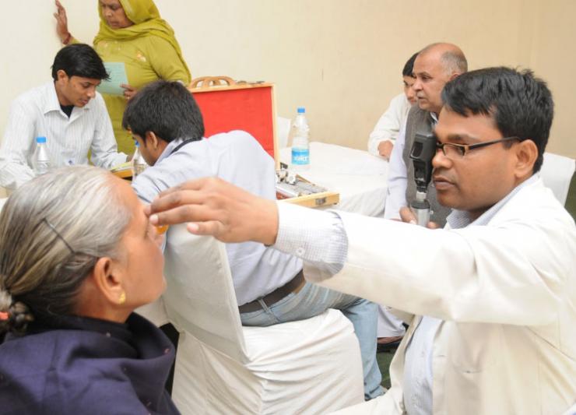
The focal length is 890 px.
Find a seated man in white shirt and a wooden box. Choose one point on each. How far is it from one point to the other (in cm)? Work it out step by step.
Seated man in white shirt: pixel (254, 174), depth ≈ 262.9 cm
Wooden box: pixel (248, 118), depth ≈ 345.3 cm
Difference in the image plane ≈ 25.3 cm
Depth difference = 345.3 - 262.9 = 82.4 cm
Straight-line distance = sqrt(difference in the image plane^2 + depth difference^2) = sqrt(25.3^2 + 82.4^2) = 86.2 cm
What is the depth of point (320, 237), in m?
1.82
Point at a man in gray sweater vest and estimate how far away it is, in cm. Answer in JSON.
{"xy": [401, 162], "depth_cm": 322.0}
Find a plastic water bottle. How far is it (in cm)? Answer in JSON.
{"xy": [300, 142], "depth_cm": 360.4}
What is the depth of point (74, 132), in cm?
339.9
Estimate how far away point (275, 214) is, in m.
1.81
